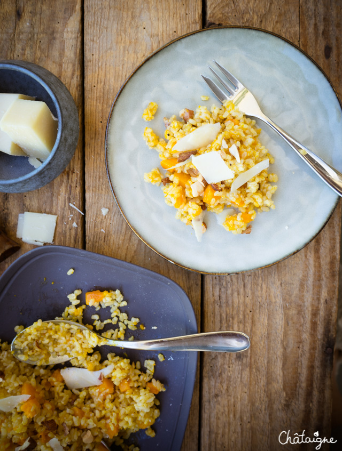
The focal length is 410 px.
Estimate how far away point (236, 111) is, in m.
0.345
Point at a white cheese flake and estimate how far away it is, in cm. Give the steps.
Location: (84, 376)
Opposite edges: (63, 378), (112, 371)
Size in pixels = sqrt((112 - 63)^2 + (378 - 371)^2) = 49 px
Actual size: about 4.4 cm
Distance = focal length * actual size / size in pixels = 410 * 4.4 / 49 = 36.8 cm
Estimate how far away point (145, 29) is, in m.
0.376
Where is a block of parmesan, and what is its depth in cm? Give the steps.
Location: (36, 227)
Opposite edges: (17, 227), (54, 228)
Size in pixels = sqrt((54 - 17)^2 + (228 - 227)^2) = 37 px
Actual size: about 3.5 cm
Distance = focal length * actual size / size in pixels = 410 * 3.5 / 37 = 38.8 cm
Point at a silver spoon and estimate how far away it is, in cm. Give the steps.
Location: (160, 343)
Opposite edges: (10, 346), (249, 341)
Size in pixels = sqrt((249 - 10)^2 + (346 - 341)^2) = 239 px
Actual size: about 20.4 cm
Distance = focal length * actual size / size in pixels = 410 * 20.4 / 239 = 35.0 cm
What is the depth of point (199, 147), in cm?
34.3
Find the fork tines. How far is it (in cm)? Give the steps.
Location: (223, 82)
Opposite edges: (208, 65), (231, 96)
Size in pixels = sqrt((231 - 208)^2 + (96 - 65)^2) = 39 px
Actual size: about 3.2 cm
Distance = focal length * actual size / size in pixels = 410 * 3.2 / 39 = 33.6 cm
